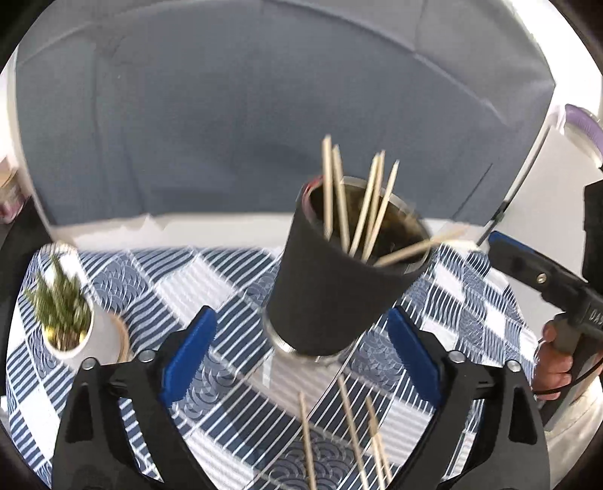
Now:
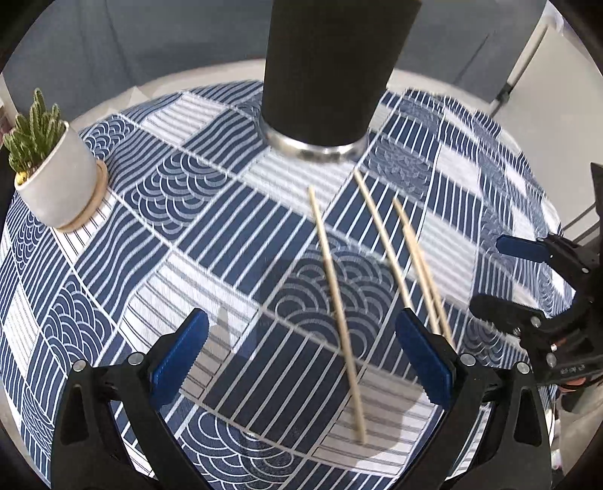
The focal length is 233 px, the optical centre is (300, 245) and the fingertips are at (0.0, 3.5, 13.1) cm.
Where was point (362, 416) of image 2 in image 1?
out of view
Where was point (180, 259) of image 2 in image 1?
[201, 437]
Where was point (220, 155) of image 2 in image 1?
[231, 351]
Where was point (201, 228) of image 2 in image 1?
[216, 417]
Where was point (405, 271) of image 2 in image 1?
[364, 450]
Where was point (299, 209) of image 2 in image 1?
[290, 411]
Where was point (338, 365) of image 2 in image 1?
out of view
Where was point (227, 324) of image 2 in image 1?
[236, 480]
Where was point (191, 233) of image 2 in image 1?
[209, 420]
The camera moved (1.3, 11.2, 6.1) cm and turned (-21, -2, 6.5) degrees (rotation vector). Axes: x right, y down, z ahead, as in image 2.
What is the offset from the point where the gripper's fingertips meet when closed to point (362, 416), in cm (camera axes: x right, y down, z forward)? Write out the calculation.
Same point in image 1: out of view, so can't triangulate
Depth ≈ 11.6 cm
Right of the camera ≈ 4.0 cm
Down from the camera ≈ 11.0 cm
Offset = (right, down, depth) - fingertips = (4.0, 11.0, 11.6) - (0.0, 3.5, 13.1) = (4.0, 7.5, -1.5) cm
Between the fingers? no
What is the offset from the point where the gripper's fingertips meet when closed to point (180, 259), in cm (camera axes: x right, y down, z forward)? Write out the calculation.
Same point in image 1: (201, 437)
Lens distortion: too large to triangulate
Depth ≈ 14.2 cm
Right of the camera ≈ -8.1 cm
Down from the camera ≈ 0.9 cm
Offset = (right, down, depth) - fingertips = (-8.1, 0.9, 14.2) - (0.0, 3.5, 13.1) = (-8.1, -2.6, 1.1) cm
Between the fingers? no
